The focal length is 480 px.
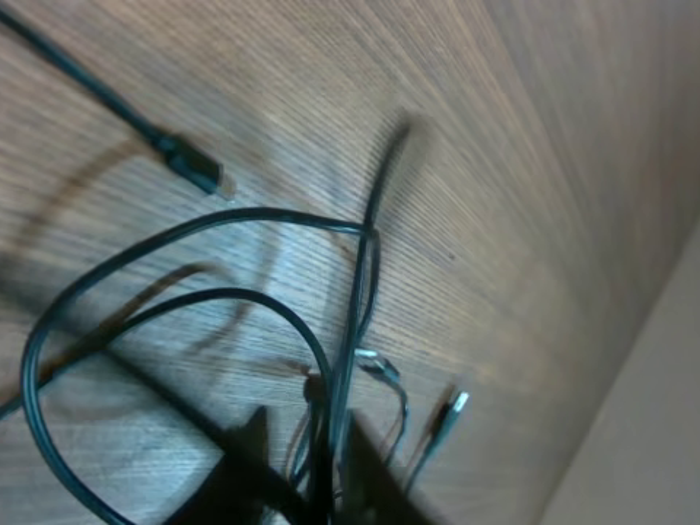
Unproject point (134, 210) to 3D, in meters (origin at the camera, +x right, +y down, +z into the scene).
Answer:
(-0.058, -0.014, 0.123)

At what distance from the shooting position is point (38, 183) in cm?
10.4

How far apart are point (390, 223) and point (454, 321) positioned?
0.106 meters

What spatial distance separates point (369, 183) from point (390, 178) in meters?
0.013

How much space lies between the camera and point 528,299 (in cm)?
36.5

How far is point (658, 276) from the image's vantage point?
0.722 meters

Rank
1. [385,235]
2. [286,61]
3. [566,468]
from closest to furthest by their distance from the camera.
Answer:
1. [286,61]
2. [385,235]
3. [566,468]

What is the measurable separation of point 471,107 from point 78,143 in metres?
0.171

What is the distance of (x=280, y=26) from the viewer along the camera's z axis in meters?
0.137

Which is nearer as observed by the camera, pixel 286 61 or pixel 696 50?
pixel 286 61

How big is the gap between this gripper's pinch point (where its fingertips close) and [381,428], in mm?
187

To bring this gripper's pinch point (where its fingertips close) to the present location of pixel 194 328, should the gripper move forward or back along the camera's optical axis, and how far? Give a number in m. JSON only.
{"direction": "forward", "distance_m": 0.057}

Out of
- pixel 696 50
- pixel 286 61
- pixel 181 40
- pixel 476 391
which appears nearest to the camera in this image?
pixel 181 40

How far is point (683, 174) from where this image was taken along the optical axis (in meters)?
0.593

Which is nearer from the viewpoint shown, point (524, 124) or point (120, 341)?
point (120, 341)

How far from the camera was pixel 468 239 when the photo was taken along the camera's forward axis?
265mm

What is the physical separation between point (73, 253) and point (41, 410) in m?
0.046

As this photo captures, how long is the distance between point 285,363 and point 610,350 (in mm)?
604

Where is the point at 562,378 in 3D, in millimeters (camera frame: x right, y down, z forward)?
(226, 124, 525)

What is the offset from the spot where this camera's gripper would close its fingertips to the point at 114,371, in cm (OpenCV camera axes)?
(-6.1, -0.2, 4.0)

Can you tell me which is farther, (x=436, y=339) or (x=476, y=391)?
(x=476, y=391)

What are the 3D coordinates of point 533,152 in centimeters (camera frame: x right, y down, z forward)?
(10.5, -6.4, 28.3)

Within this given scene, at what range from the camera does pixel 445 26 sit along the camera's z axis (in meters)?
0.189

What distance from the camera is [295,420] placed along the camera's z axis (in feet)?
0.685

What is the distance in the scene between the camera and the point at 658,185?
20.78 inches

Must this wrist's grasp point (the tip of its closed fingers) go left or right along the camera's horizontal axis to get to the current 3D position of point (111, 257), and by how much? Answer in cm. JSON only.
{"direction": "left", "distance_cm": 5.5}

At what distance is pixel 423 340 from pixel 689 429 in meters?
0.695
